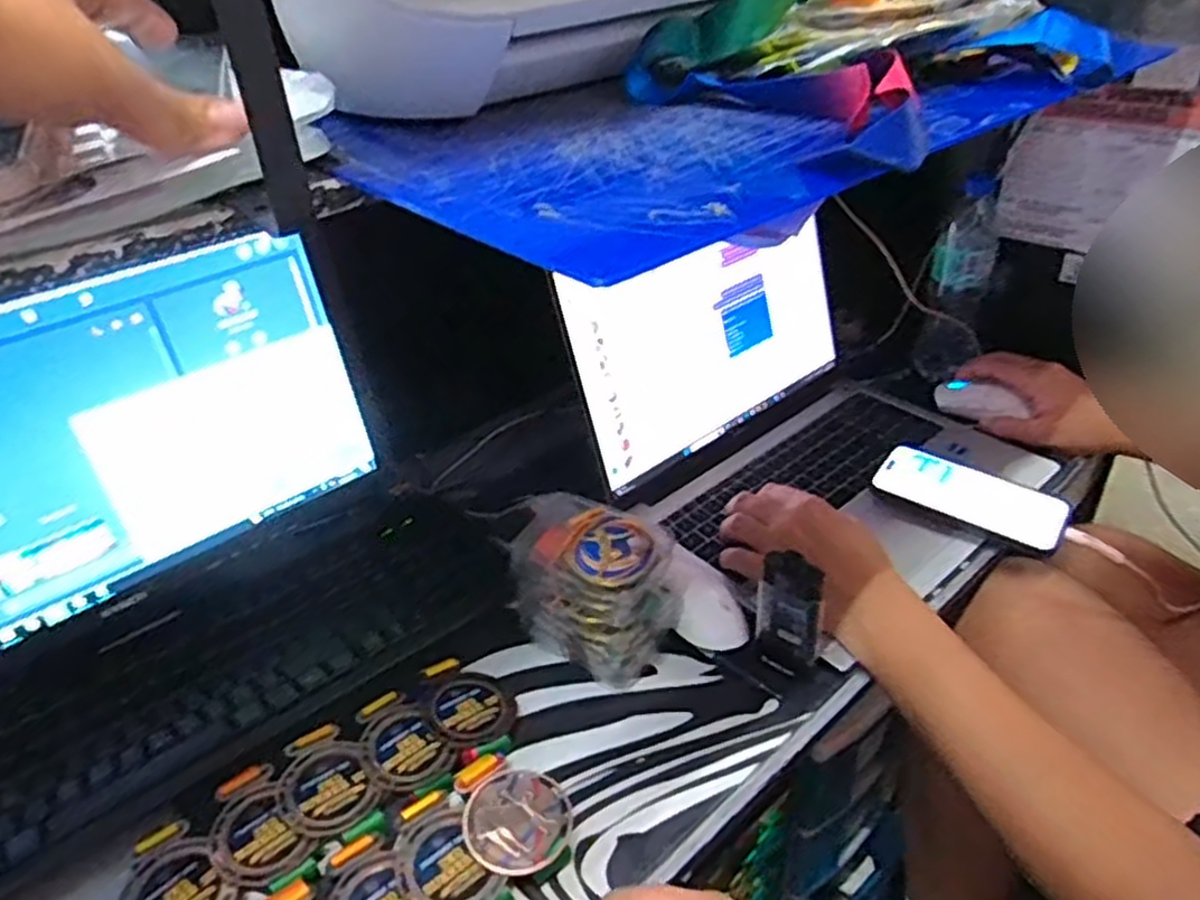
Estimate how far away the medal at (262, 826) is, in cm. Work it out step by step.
Endpoints: (265, 776), (241, 888)
Physical span ≈ 7.1 cm
Apparent span = sqrt((265 - 241)^2 + (888 - 776)^2) = 115 px
Focal length ≈ 810 px
Depth = focal length * physical span / apparent span = 810 * 7.1 / 115 = 50.0 cm
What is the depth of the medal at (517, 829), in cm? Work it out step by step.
Endpoints: (461, 822), (573, 822)
Physical span ≈ 6.9 cm
Apparent span = 573 - 461 = 112 px
Depth = focal length * physical span / apparent span = 810 * 6.9 / 112 = 49.9 cm
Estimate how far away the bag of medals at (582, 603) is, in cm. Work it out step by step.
Endpoints: (595, 501), (596, 680)
Physical span ≈ 13.4 cm
Apparent span = sqrt((596 - 595)^2 + (680 - 501)^2) = 179 px
Depth = focal length * physical span / apparent span = 810 * 13.4 / 179 = 60.6 cm
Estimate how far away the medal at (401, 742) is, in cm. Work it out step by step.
Endpoints: (386, 710), (436, 780)
Physical span ≈ 5.8 cm
Apparent span = sqrt((436 - 386)^2 + (780 - 710)^2) = 86 px
Depth = focal length * physical span / apparent span = 810 * 5.8 / 86 = 54.6 cm
